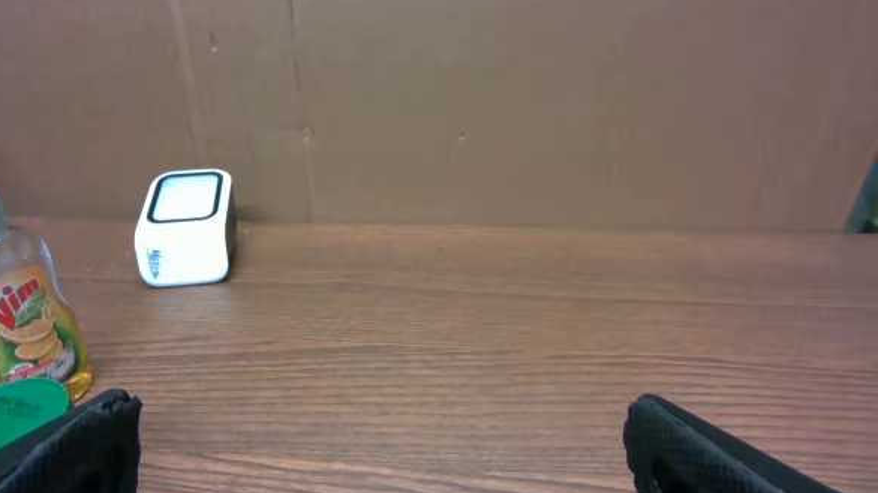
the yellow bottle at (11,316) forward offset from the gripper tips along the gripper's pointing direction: 18.4 cm
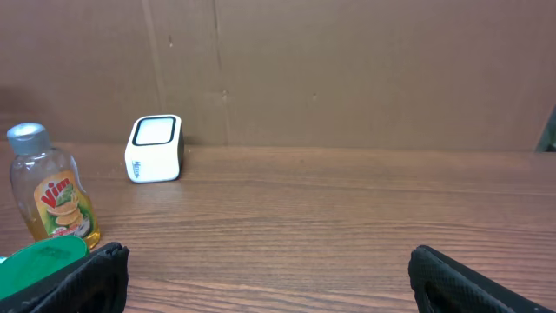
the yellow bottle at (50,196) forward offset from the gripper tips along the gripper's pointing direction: 18.4 cm
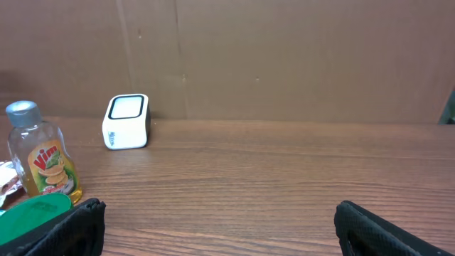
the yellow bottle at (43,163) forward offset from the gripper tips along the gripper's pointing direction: 18.5 cm
